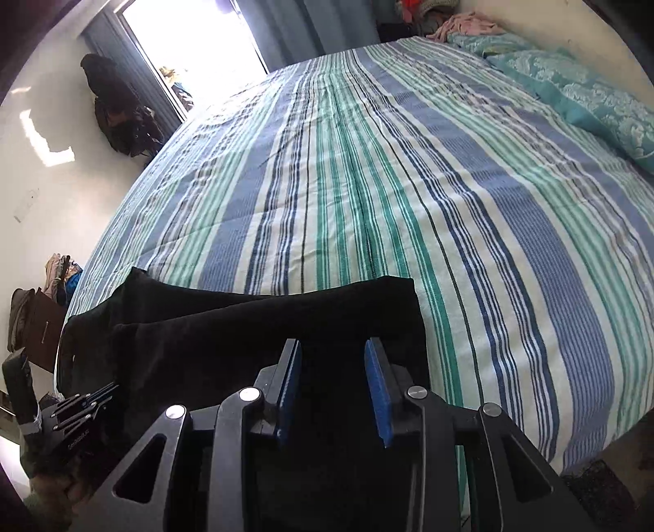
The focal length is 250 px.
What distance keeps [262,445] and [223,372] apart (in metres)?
0.131

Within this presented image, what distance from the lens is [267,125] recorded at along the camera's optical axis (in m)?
0.514

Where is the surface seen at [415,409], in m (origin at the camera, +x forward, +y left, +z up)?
(0.068, -0.027, -0.040)

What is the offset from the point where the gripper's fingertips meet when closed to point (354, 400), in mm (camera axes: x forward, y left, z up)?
(14, -13, -37)

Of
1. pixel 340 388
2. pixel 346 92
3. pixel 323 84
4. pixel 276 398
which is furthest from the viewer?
pixel 323 84

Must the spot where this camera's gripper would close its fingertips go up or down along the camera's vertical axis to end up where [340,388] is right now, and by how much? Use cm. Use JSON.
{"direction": "down", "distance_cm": 3.1}

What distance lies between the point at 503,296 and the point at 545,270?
54 mm

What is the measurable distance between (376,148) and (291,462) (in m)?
0.371

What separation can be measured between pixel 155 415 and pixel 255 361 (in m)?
0.124

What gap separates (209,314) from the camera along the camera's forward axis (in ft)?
0.601

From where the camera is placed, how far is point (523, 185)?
0.203 meters

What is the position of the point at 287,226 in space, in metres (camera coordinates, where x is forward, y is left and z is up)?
(0.268, 0.047, 0.060)

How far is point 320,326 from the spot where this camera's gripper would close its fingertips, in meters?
0.035

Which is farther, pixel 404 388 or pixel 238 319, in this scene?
pixel 238 319

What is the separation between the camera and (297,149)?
0.383 m

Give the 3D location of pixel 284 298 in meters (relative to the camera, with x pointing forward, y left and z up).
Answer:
(0.170, 0.031, -0.011)

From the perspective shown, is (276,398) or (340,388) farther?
(340,388)

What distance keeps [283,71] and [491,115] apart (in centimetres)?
126.1

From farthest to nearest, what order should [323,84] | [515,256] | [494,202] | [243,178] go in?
[323,84] > [243,178] > [494,202] > [515,256]

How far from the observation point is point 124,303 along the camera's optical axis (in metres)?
0.249

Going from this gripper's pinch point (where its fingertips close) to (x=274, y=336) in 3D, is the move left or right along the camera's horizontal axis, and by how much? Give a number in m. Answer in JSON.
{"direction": "left", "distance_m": 0.040}

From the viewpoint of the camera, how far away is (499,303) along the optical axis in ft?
0.512

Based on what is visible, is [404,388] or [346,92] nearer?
[404,388]

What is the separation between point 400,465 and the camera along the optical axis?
0.117 m

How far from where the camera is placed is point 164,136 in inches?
73.95

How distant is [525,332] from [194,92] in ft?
12.037

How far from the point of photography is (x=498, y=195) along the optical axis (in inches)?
8.09
